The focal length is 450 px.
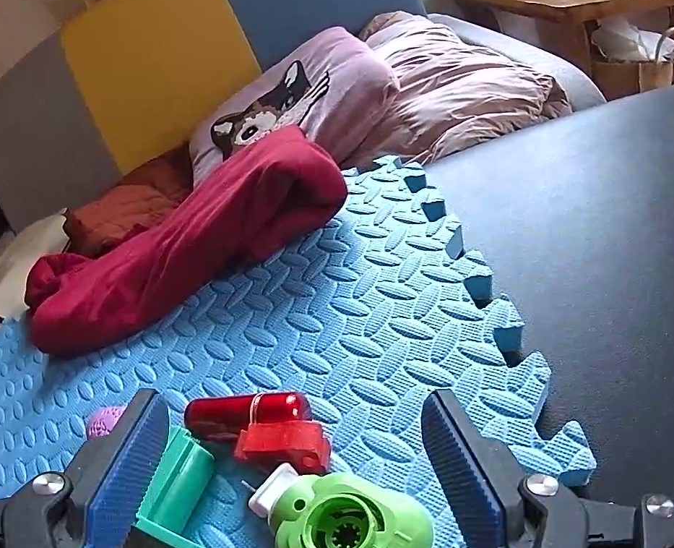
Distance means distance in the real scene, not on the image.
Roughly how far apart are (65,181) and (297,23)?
2.092 feet

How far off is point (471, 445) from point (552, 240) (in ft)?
0.776

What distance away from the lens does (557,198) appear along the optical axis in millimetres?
312

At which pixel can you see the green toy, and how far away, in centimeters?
(355, 544), 15.0 centimeters

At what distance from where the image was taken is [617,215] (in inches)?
10.91

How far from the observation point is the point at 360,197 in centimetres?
38.5

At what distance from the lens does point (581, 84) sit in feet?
1.598

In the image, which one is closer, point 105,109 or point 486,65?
point 486,65

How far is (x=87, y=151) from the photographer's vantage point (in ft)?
2.817

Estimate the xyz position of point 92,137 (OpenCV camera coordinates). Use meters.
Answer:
(-0.537, -0.308, 0.846)

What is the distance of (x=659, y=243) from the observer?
0.801 ft

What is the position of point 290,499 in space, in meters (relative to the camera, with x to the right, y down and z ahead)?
(-0.018, 0.094, 0.167)

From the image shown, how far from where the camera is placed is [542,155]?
1.198 feet

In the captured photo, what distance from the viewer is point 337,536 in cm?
15.5

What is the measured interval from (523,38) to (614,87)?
0.239 meters

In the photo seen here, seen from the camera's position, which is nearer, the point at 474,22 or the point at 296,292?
the point at 296,292

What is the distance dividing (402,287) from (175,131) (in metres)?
0.757

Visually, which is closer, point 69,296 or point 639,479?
point 639,479
